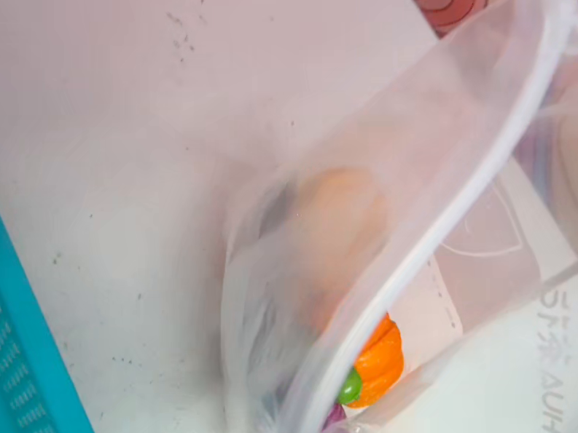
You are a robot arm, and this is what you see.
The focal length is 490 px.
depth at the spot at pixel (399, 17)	57.5 cm
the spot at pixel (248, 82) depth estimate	46.1 cm
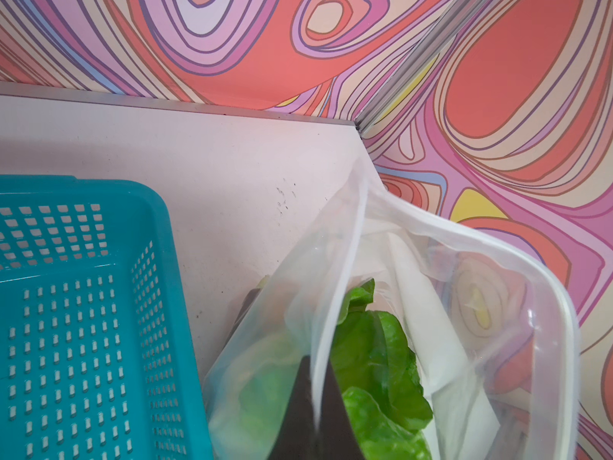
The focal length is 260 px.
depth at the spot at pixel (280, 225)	43.4 cm
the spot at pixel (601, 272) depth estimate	41.0 cm
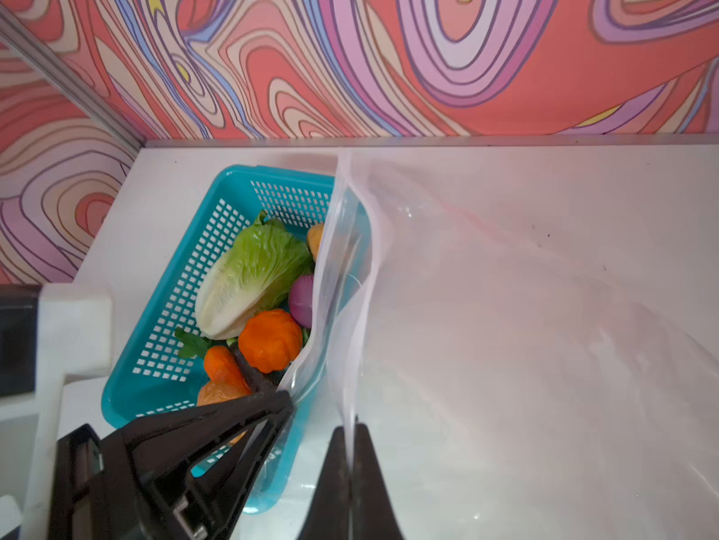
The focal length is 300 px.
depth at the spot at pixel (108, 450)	13.4 cm
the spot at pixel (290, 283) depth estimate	43.6 cm
